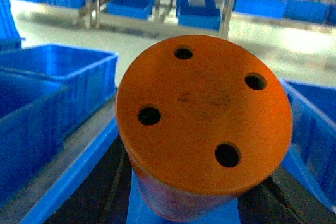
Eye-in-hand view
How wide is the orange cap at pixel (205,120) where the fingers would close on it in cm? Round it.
5 cm
